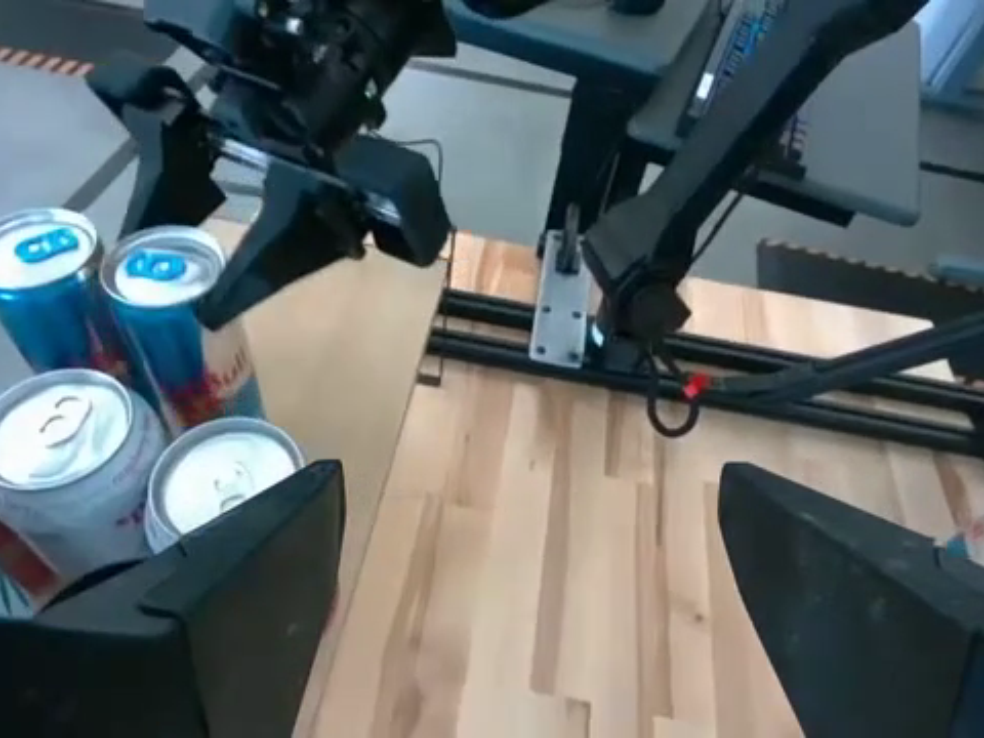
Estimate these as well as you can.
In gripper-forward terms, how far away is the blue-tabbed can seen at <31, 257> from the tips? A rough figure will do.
Still 18 centimetres.

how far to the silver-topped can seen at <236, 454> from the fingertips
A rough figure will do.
About 17 centimetres straight-line.

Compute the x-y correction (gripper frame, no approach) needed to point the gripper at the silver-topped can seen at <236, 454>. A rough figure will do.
It's 10 centimetres left and 6 centimetres down.

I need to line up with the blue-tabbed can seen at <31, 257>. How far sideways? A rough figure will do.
It comes to 20 centimetres left.

